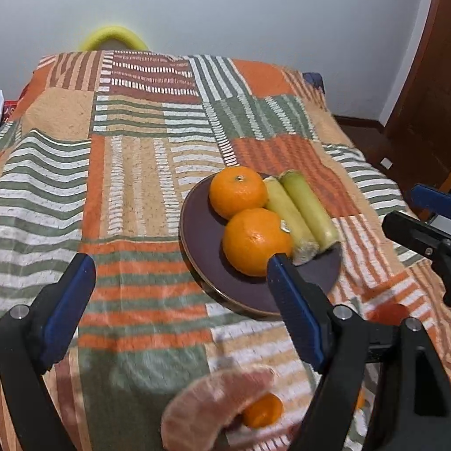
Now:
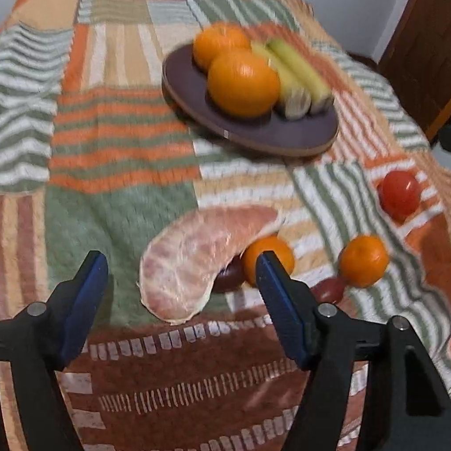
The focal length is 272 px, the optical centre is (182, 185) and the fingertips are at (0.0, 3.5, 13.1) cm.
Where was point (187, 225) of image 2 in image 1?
[199, 392]
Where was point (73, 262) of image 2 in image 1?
[106, 413]
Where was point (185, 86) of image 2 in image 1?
[200, 241]
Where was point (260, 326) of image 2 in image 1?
out of view
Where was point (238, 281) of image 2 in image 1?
[238, 425]
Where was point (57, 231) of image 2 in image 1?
[90, 386]
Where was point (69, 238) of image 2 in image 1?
[101, 393]
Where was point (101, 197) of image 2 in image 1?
[126, 356]
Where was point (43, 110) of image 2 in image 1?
[67, 260]
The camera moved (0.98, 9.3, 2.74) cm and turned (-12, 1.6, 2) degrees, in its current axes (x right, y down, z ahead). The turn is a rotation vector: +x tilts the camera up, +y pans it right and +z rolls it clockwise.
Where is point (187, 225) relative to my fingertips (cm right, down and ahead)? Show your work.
Match in image 1: (199, 392)
Lens distortion: too large to triangulate
Estimated depth: about 15.8 cm
Right of the camera = (x - centre x) * depth / focal length = (187 - 182) * 15.8 / 272 = 0.3 cm
Down from the camera = (y - centre y) * depth / focal length = (225 - 185) * 15.8 / 272 = 2.3 cm
Offset = (right, down, depth) - fingertips = (0.3, 2.3, 15.8) - (0.0, 3.5, 13.1) = (0.3, -1.2, 2.7) cm
Between the fingers? no
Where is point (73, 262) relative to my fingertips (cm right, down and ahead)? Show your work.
Match in image 1: (106, 413)
Lens distortion: too large to triangulate
Estimated depth: about 14.6 cm
Right of the camera: about -6.4 cm
Down from the camera: about 4.5 cm
Offset = (right, down, depth) - fingertips = (-6.4, 4.5, 14.6) - (0.0, 3.5, 13.1) = (-6.4, 1.0, 1.5) cm
Between the fingers? no
